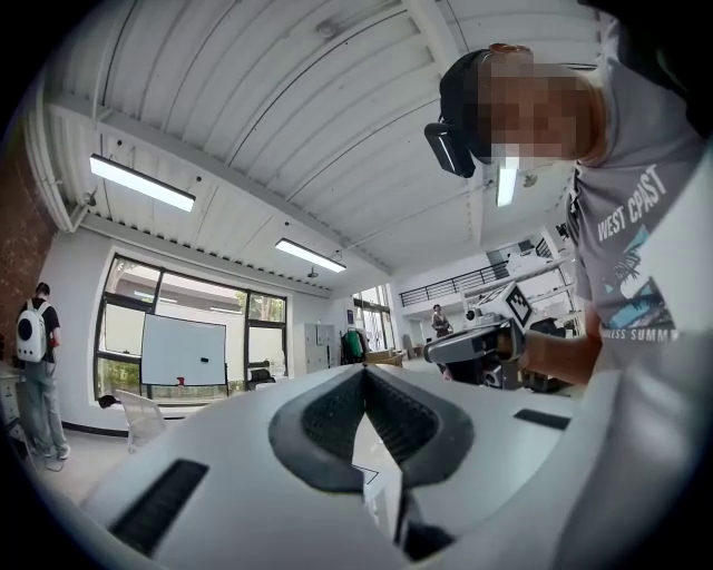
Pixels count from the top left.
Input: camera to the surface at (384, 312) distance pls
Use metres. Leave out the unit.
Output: 5.90
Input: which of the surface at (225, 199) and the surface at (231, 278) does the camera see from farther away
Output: surface at (231, 278)
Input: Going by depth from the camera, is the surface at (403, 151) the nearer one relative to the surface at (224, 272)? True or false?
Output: True
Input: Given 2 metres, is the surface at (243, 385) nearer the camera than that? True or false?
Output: False
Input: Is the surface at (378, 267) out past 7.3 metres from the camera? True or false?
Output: False
